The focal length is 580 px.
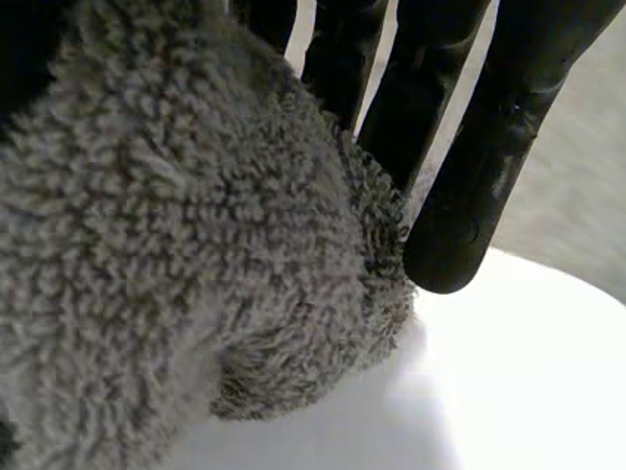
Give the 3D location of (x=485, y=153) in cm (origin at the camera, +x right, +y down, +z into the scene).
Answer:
(3.2, -1.5, 11.4)

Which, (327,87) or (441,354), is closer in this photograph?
(327,87)

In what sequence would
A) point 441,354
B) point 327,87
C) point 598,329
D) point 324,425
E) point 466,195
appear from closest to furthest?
point 466,195, point 327,87, point 324,425, point 441,354, point 598,329

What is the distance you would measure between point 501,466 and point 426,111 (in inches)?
4.53

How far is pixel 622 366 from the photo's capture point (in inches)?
12.44

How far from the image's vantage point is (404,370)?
216mm

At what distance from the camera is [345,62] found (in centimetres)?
14.0

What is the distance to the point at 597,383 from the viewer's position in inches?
10.95

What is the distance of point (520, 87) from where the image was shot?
0.112 metres

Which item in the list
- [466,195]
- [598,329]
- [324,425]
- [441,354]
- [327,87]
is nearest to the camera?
[466,195]

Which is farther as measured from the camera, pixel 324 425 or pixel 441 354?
pixel 441 354

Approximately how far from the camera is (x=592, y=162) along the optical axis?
48.0cm

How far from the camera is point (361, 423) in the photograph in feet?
0.574

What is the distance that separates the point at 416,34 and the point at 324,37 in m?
0.023

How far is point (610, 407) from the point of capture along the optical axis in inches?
10.10

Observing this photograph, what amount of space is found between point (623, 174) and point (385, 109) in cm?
41.4

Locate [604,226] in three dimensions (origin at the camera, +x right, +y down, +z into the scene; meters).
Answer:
(0.236, -0.006, 0.492)

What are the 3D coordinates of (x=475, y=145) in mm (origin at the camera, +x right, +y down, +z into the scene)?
(31, -17, 115)

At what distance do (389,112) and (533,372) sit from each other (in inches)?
6.92

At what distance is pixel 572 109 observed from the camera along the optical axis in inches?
18.52

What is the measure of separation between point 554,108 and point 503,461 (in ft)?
1.172

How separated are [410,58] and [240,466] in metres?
0.104

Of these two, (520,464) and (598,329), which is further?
(598,329)
